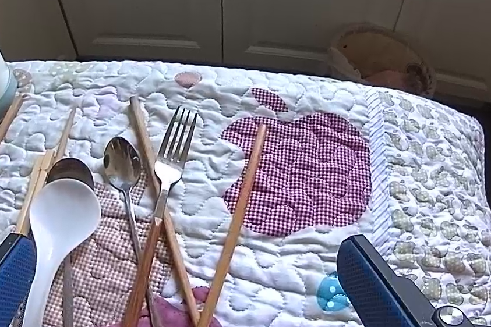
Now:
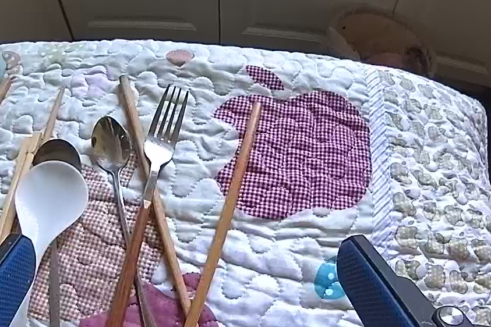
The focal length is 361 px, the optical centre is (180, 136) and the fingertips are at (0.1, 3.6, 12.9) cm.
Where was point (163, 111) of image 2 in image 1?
[173, 132]
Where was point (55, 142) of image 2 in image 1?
[68, 160]
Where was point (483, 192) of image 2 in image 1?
[479, 208]
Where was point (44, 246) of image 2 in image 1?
[58, 261]
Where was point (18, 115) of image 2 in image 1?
[31, 133]
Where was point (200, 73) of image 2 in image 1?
[207, 95]
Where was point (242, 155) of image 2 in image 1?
[248, 174]
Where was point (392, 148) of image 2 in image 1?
[391, 167]
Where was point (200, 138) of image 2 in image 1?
[208, 158]
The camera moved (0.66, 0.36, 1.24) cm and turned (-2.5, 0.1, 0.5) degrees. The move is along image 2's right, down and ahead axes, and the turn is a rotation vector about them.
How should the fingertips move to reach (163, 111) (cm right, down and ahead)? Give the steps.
In image 1: (173, 132)
Lens distortion: small
With the camera's turn undone = (173, 132) rotated by (2.5, -0.1, -0.5) degrees = (172, 116)
Disparity in x = 172 - 163 = 9 px, too small to triangulate
Estimated depth ≈ 29.5 cm
Right of the camera = (x - centre x) * depth / focal length = (163 - 180) * 29.5 / 361 = -1.4 cm
Down from the camera = (y - centre y) * depth / focal length = (111 - 136) * 29.5 / 361 = -2.0 cm
From the fingertips = (right, down, depth) - fingertips = (-1.4, -2.0, 29.5) - (0.1, 3.6, 12.9) = (-1.5, -5.6, 16.6) cm
Between the fingers? no
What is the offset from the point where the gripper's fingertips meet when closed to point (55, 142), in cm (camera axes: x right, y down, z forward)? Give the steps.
In image 1: (68, 160)
Lens distortion: too large to triangulate
Estimated depth ≈ 26.5 cm
Right of the camera ≈ -9.6 cm
Down from the camera ≈ 0.4 cm
From the fingertips = (right, down, depth) - fingertips = (-9.6, 0.4, 26.5) - (0.1, 3.6, 12.9) = (-9.7, -3.2, 13.6) cm
Between the fingers? no
